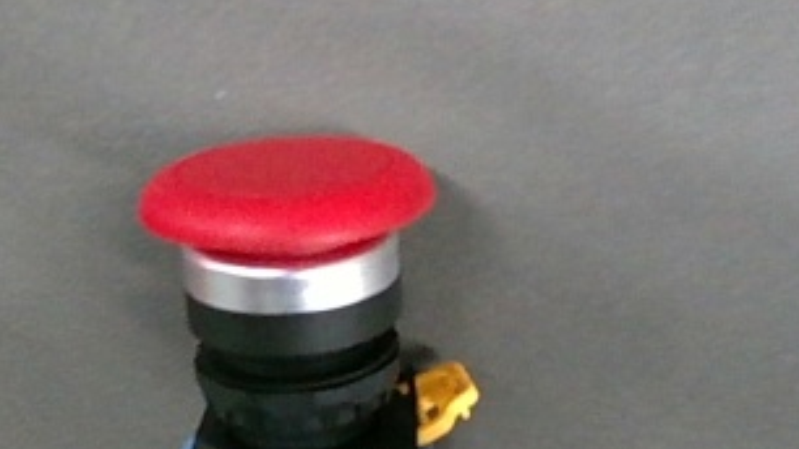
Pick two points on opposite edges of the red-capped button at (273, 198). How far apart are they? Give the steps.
Actual span ≈ 3.8 cm
Endpoints: (142, 198), (432, 198)
Span in the image = 432 − 142 = 290 px
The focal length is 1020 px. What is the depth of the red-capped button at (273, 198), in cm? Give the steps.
Distance = focal length × actual span ÷ span in the image = 1020 × 3.8 ÷ 290 = 13.4 cm
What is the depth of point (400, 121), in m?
0.150
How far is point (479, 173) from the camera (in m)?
0.151
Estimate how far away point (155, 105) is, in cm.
15.2
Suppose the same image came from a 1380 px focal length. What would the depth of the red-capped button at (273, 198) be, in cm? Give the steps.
Distance = focal length × actual span ÷ span in the image = 1380 × 3.8 ÷ 290 = 18.1 cm
